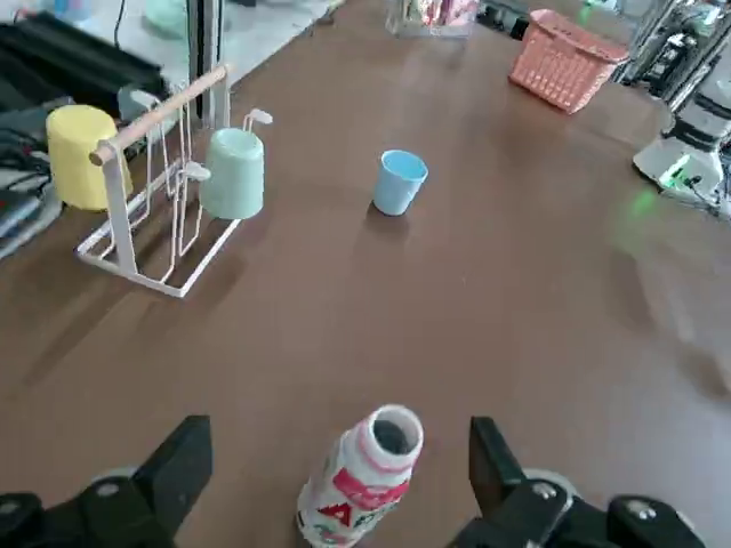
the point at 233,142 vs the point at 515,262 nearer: the point at 233,142
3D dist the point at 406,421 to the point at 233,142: 35.1 centimeters
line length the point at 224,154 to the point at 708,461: 71.0 centimeters
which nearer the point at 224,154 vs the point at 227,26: the point at 224,154
